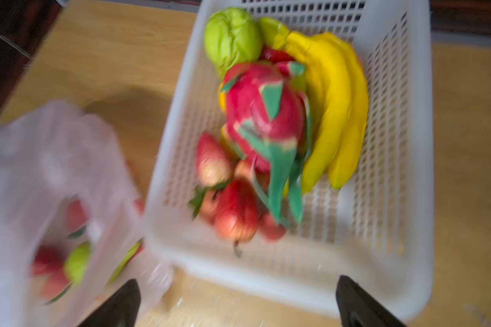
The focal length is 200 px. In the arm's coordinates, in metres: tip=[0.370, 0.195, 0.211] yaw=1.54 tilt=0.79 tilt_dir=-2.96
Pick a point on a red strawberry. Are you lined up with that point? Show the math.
Red strawberry: at (214, 163)
Spot straight below the gripper: (256, 262)
Gap right in the image ≈ -0.048 m
Gap up in the image ≈ 0.104 m
Image right, in the arm's axes = (cos(yaw), sin(yaw)) = (cos(1.54), sin(1.54)) = (0.031, 1.000)
Image up, in the arm's axes = (-sin(yaw), cos(yaw)) = (-1.000, 0.031)
Move = gap right × image right + gap up × image up = -0.048 × (0.031, 1.000) + 0.104 × (-1.000, 0.031) = (-0.105, -0.045) m
Goal = tip + move = (0.370, 0.195) + (-0.105, -0.045) = (0.265, 0.150) m
Distance to move = √((-0.105)² + (-0.045)²) = 0.114 m
Lined up (within 0.02 m)? 0.114 ≥ 0.02, so no
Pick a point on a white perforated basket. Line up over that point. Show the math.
White perforated basket: at (364, 233)
Spot straight below the gripper: (256, 262)
Gap right in the image ≈ 0.116 m
Gap up in the image ≈ 0.025 m
Image right, in the arm's axes = (cos(yaw), sin(yaw)) = (cos(1.54), sin(1.54)) = (0.031, 1.000)
Image up, in the arm's axes = (-sin(yaw), cos(yaw)) = (-1.000, 0.031)
Move = gap right × image right + gap up × image up = 0.116 × (0.031, 1.000) + 0.025 × (-1.000, 0.031) = (-0.021, 0.117) m
Goal = tip + move = (0.370, 0.195) + (-0.021, 0.117) = (0.349, 0.312) m
Distance to move = √((-0.021)² + 0.117²) = 0.119 m
Lined up to begin with (within 0.02 m)? 0.119 ≥ 0.02, so no
